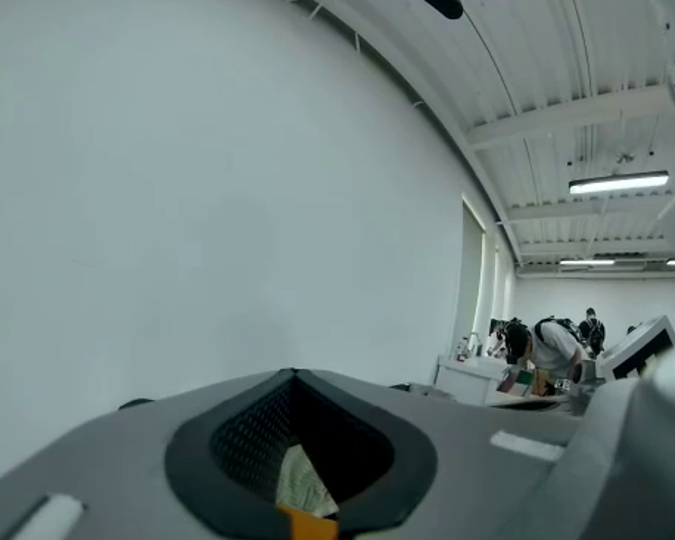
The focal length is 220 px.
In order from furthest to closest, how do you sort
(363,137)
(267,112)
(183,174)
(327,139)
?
(363,137) > (327,139) > (267,112) > (183,174)

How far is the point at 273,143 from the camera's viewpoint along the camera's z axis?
2.452 ft

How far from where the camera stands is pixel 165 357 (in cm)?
50.5

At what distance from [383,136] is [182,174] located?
1155 mm

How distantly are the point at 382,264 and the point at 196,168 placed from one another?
943 mm

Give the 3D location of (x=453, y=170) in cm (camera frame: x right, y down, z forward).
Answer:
(115.7, -95.1, 200.1)

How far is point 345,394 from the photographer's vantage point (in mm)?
84

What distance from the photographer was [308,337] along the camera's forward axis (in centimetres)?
85.4

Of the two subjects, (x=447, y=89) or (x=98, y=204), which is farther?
(x=447, y=89)

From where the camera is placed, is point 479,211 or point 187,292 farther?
point 479,211

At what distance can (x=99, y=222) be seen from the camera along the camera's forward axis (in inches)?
14.97

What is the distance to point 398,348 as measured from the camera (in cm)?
128.5

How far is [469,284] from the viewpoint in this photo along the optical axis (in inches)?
104.92

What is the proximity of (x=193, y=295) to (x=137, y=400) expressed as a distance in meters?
0.372

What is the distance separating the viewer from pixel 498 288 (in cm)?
360.9

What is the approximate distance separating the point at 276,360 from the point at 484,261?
135.06 inches

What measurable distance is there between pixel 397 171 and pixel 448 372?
1492 mm

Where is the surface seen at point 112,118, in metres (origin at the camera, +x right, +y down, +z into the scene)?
(-0.645, -0.458, 0.367)

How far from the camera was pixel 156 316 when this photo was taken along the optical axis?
0.494 m

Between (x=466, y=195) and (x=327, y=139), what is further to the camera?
(x=466, y=195)

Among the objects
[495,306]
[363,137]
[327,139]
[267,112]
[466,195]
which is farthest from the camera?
[495,306]

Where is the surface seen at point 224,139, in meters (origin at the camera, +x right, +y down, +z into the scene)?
(-0.370, -0.451, 0.622)

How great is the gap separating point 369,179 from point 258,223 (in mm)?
670
